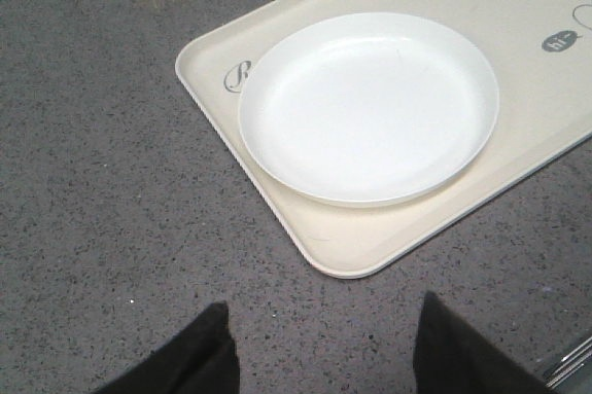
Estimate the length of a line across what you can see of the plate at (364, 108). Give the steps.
Physical span ≈ 18.2 cm
Edge pixels: (239, 109), (497, 109)
Span in pixels = 497 - 239 = 258 px
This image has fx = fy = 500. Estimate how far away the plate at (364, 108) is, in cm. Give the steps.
Depth = focal length × physical span / span in pixels = 500 × 18.2 / 258 = 35.3 cm
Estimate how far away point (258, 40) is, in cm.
43.5
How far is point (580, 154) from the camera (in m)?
0.336
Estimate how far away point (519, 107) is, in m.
0.362
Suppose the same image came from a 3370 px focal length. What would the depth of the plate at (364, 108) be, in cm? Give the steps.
Depth = focal length × physical span / span in pixels = 3370 × 18.2 / 258 = 237.7 cm
